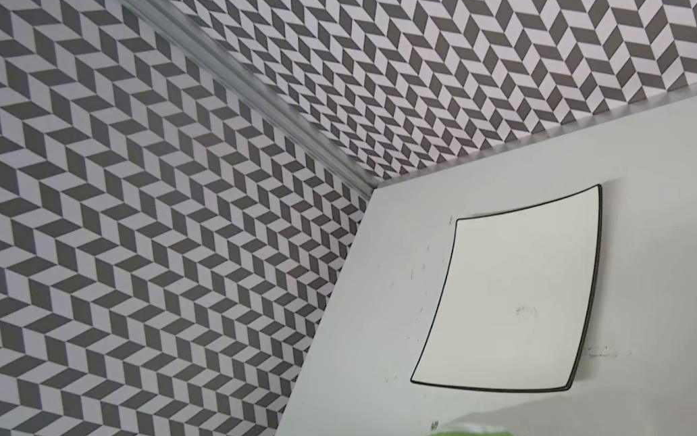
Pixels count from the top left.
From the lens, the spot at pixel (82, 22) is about 0.740 metres away.
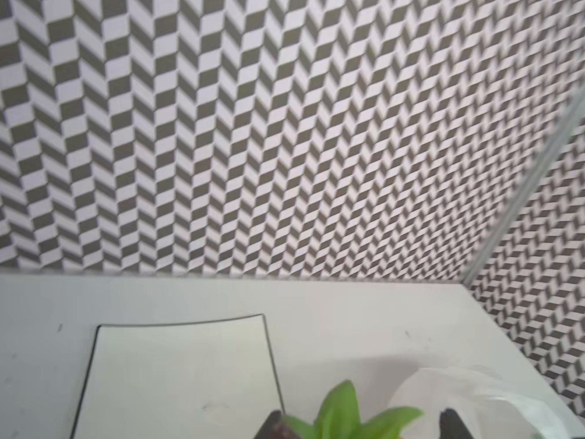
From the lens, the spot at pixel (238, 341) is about 0.485 metres away.
